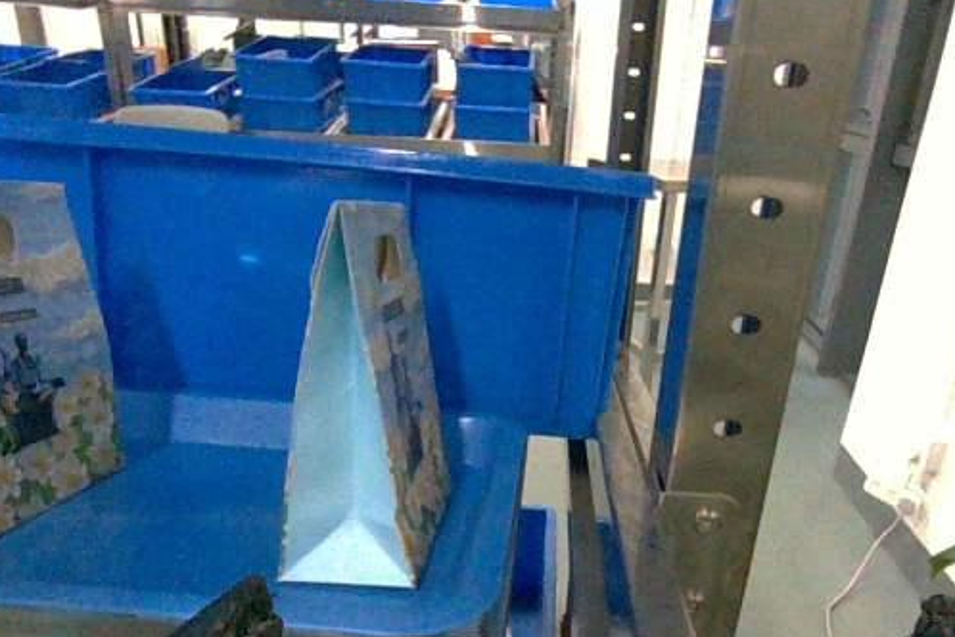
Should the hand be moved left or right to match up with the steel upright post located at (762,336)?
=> Going by the photo, right.
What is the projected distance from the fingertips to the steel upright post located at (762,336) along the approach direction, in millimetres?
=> Roughly 248 mm.
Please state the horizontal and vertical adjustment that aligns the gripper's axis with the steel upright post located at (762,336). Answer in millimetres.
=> Shift 93 mm to the right and 69 mm down.
